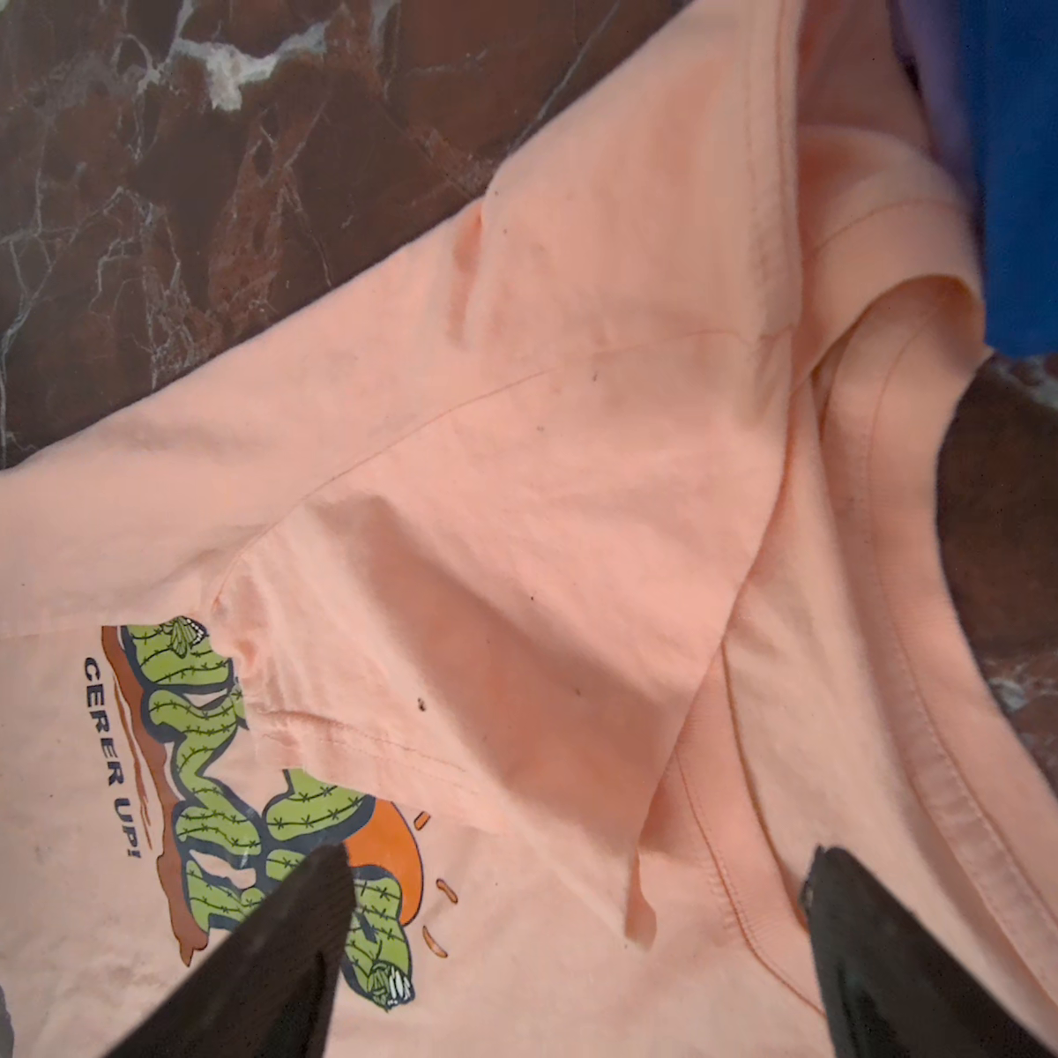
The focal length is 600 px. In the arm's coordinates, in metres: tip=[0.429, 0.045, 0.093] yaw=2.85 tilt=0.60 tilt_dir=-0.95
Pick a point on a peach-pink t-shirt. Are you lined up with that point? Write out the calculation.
Peach-pink t-shirt: at (507, 553)
Going straight down, the gripper lands at: (706, 693)
Error right in the image ≈ -0.065 m
Error up in the image ≈ 0.033 m
Image right, in the arm's axes = (cos(yaw), sin(yaw)) = (cos(2.85), sin(2.85)) = (-0.958, 0.287)
Image up, in the arm's axes = (-sin(yaw), cos(yaw)) = (-0.287, -0.958)
Move = error right × image right + error up × image up = -0.065 × (-0.958, 0.287) + 0.033 × (-0.287, -0.958) = (0.053, -0.050) m
New position = tip + move = (0.429, 0.045) + (0.053, -0.050) = (0.482, -0.005) m
Distance to move = √(0.053² + (-0.050)²) = 0.073 m
Lined up (within 0.02 m)? 0.073 ≥ 0.02, so no
